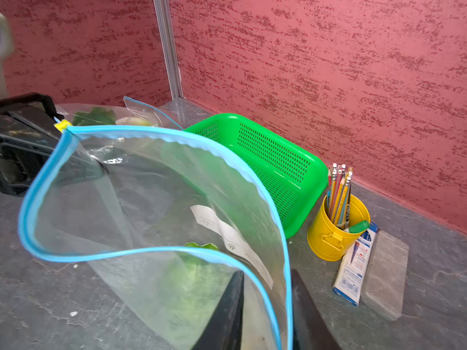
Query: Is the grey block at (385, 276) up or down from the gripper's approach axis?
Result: down
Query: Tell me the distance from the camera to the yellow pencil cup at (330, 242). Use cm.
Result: 38.7 centimetres
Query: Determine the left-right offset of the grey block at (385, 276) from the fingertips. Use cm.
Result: 24.3 centimetres right
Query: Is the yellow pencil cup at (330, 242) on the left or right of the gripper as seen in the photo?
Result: right
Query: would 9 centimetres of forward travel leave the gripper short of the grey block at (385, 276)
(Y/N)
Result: Y
